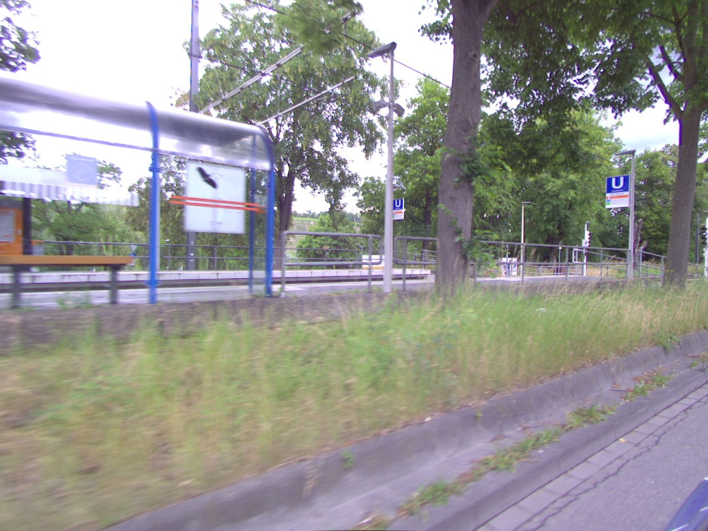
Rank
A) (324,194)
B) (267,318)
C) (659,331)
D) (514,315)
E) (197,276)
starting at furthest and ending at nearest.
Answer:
1. (324,194)
2. (197,276)
3. (659,331)
4. (267,318)
5. (514,315)

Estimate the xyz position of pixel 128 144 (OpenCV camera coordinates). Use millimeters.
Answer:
(-2517, -1307, 4978)

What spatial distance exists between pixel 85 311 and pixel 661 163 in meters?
56.2

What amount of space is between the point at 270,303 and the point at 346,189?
65.2 ft

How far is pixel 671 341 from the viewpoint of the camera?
6004 mm

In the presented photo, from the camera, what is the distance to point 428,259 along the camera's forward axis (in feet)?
25.9

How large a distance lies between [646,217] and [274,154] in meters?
52.6

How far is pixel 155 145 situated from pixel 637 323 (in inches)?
253

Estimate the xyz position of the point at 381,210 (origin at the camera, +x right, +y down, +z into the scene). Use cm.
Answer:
(170, -325, 2682)

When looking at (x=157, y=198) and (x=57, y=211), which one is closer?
(x=157, y=198)

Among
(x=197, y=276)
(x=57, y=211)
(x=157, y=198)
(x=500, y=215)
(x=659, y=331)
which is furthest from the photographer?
(x=57, y=211)

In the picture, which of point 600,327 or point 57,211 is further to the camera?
point 57,211

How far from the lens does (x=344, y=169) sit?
2333cm

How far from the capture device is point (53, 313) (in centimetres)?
434

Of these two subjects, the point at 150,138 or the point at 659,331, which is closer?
the point at 150,138

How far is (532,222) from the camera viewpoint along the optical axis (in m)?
36.7

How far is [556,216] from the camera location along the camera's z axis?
34.7 metres

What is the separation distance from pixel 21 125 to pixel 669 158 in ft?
194

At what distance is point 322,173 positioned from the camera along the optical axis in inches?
823

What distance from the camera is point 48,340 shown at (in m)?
4.26

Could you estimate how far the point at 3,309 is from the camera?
14.1 ft

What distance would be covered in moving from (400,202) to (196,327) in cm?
1787

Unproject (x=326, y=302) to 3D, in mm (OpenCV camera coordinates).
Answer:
(-389, 511, 6253)
